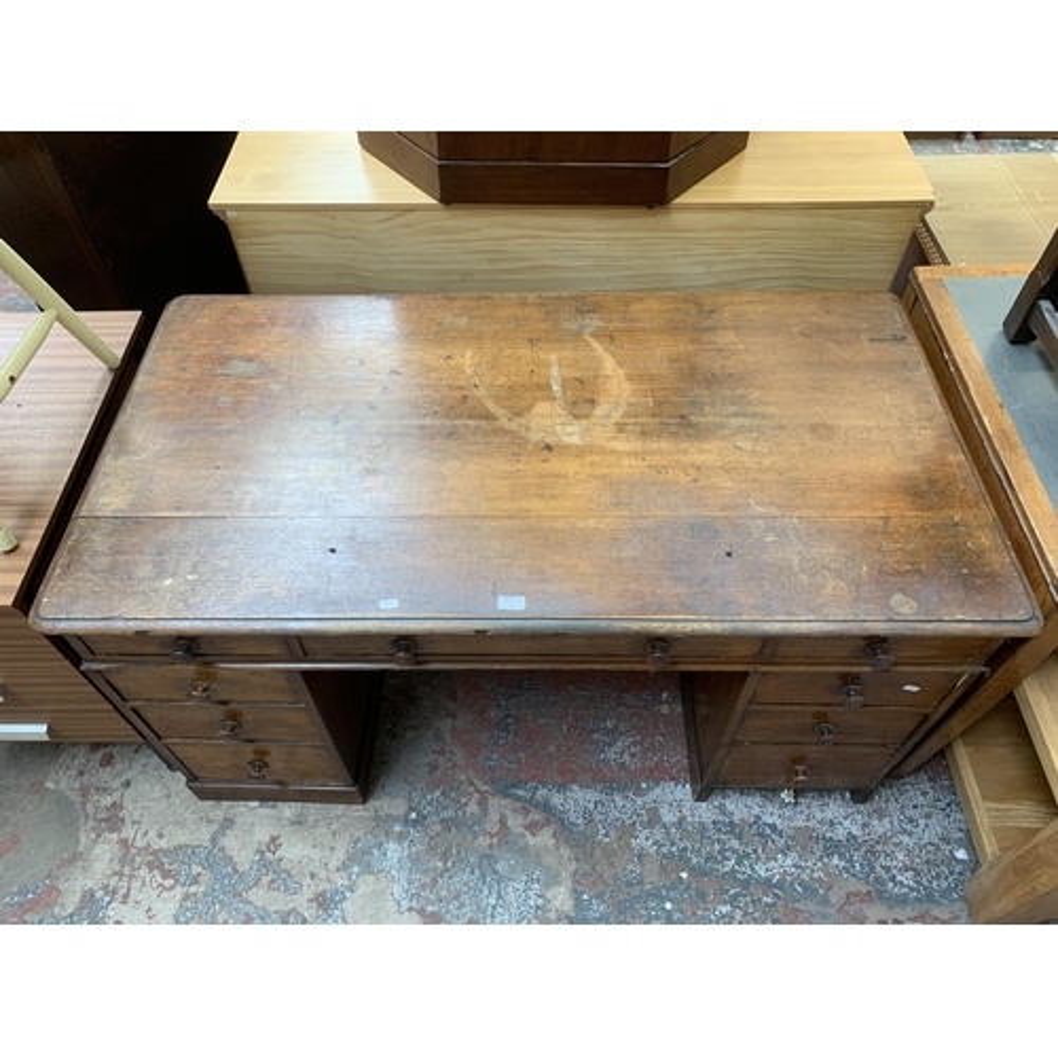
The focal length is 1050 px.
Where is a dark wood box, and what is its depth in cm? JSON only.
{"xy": [557, 166], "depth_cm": 152.7}
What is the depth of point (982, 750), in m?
1.526
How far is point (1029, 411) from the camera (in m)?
1.309
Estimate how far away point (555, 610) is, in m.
1.164
